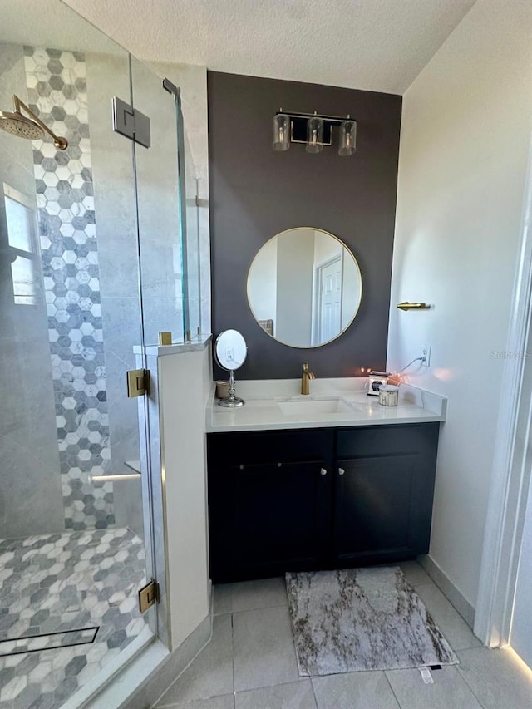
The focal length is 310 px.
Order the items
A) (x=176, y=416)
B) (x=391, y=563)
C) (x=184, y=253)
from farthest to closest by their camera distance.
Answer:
(x=391, y=563) > (x=184, y=253) > (x=176, y=416)

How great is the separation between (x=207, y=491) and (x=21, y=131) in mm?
2037

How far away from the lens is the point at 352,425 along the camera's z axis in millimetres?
1500

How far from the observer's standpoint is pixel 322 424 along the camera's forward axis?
1.47 metres

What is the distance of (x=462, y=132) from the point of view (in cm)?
140

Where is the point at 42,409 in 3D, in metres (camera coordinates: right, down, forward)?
(-1.32, 0.32, 1.80)

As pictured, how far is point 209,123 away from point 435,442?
2.13 metres

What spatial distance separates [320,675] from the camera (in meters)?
1.17

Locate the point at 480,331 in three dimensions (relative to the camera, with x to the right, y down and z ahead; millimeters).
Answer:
(920, -100, 1312)

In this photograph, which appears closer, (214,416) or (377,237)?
(214,416)

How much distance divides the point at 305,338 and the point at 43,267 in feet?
5.14

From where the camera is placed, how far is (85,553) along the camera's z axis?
66.0 inches

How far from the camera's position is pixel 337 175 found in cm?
187

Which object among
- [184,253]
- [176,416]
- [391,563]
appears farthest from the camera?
[391,563]

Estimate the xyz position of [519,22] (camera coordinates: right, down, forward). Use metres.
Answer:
(0.93, -1.22, 1.12)

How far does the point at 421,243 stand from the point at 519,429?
3.45ft

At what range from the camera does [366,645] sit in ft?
4.19

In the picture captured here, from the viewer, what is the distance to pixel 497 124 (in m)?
1.22

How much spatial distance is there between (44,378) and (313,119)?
2126 millimetres

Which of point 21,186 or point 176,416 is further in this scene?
point 21,186

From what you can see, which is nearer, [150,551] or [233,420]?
[150,551]

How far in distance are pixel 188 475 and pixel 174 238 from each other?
40.4 inches

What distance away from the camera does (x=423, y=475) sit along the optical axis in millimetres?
1596
